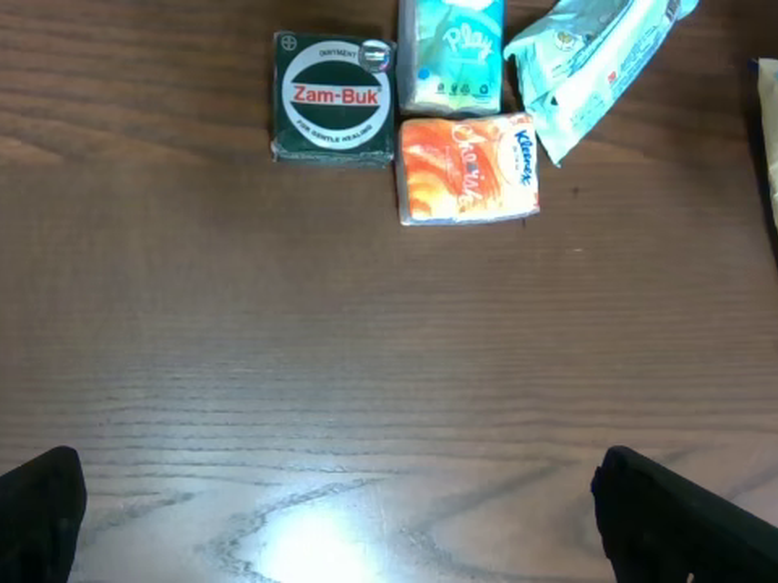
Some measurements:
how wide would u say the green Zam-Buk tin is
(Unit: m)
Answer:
I'd put it at 0.061 metres.
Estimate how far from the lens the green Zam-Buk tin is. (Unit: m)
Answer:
It's roughly 0.269 metres from the lens.
